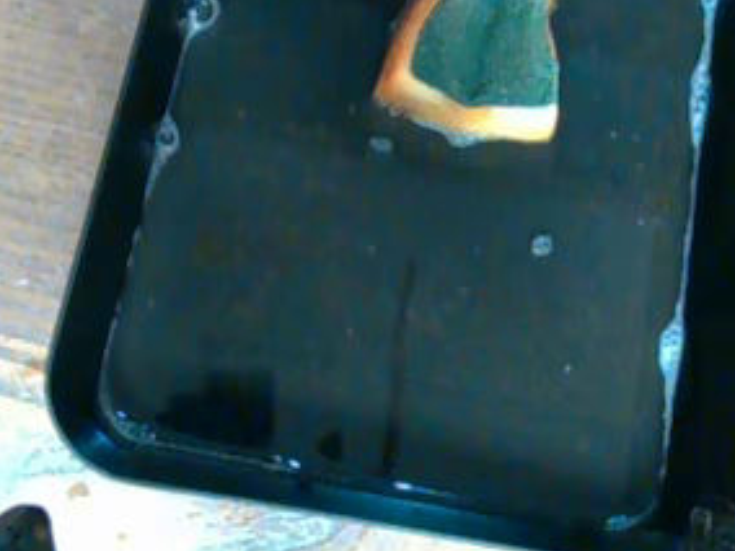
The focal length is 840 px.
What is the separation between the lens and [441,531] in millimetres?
239

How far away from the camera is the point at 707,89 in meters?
0.283

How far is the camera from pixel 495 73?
24.3cm

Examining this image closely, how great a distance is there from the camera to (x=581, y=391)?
0.261m

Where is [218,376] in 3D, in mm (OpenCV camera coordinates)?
(-43, 29, 243)

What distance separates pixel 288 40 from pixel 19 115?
0.084 m

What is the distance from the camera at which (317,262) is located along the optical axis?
25.3 cm

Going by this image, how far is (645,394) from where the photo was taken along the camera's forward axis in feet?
0.867

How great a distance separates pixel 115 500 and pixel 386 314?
0.093 meters

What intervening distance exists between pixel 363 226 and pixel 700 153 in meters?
0.117

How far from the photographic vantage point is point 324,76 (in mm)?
262

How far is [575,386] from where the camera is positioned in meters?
0.261

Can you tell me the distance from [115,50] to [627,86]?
0.544ft

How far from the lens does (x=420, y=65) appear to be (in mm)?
242

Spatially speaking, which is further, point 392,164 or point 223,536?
point 392,164

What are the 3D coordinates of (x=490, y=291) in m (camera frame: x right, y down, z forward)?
(0.038, 0.005, 0.261)

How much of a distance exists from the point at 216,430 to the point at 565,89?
155 millimetres

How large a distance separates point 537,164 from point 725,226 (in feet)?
0.205

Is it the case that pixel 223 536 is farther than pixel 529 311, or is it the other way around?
pixel 529 311

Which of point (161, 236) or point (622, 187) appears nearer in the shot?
point (161, 236)

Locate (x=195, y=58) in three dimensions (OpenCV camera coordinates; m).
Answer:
(-0.052, -0.066, 0.255)
